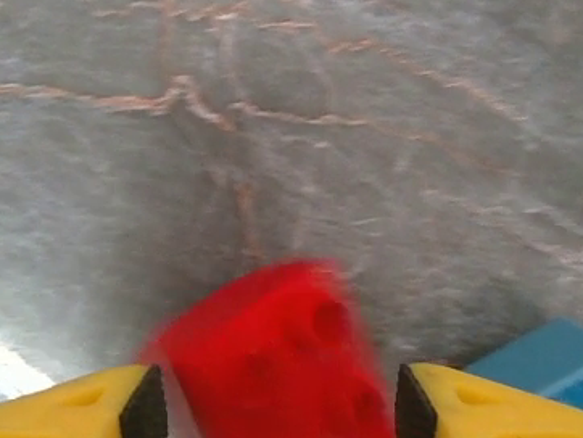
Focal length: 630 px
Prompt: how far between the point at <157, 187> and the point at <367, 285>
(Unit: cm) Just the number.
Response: 4.6

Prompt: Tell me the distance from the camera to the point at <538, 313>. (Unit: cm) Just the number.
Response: 13.3

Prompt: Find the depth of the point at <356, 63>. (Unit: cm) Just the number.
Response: 12.2

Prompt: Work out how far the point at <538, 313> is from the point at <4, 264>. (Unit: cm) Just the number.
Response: 10.7

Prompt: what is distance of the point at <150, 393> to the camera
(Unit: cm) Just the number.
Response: 8.9

